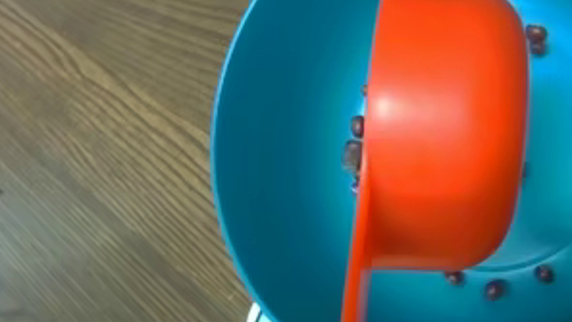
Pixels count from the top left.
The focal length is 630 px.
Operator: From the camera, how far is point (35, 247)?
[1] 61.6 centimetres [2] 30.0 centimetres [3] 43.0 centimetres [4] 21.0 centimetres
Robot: [3] 43.0 centimetres
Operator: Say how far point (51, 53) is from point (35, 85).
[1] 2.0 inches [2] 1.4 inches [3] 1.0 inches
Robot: [3] 1.0 inches
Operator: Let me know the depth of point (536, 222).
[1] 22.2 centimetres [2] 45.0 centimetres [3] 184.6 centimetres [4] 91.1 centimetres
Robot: [1] 22.2 centimetres
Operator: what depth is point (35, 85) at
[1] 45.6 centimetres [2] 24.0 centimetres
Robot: [1] 45.6 centimetres
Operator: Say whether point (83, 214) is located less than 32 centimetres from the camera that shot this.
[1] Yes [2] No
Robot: [2] No
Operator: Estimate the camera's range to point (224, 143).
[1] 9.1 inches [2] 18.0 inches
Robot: [1] 9.1 inches
